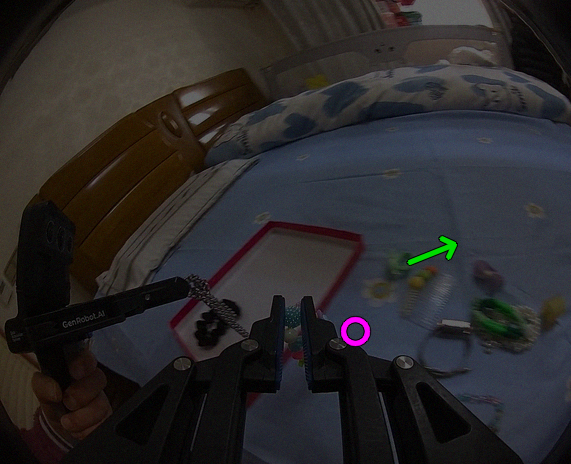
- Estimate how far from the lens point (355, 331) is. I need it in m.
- 0.235 m.
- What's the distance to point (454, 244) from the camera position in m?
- Its depth is about 0.251 m.
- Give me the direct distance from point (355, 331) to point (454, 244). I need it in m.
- 0.190 m
